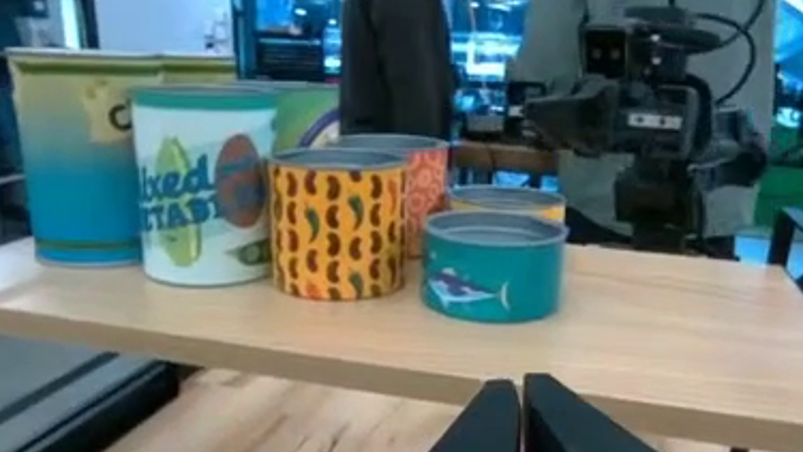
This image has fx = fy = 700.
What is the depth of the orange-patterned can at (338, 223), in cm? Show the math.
Physical size ≈ 5.7 cm
Endpoints: (273, 223), (403, 223)
Apparent size = 403 - 273 = 130 px
Distance from the camera = focal length * physical size / apparent size = 700 * 5.7 / 130 = 30.7 cm
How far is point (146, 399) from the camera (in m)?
0.492
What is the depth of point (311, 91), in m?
0.366
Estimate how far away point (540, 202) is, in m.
0.385
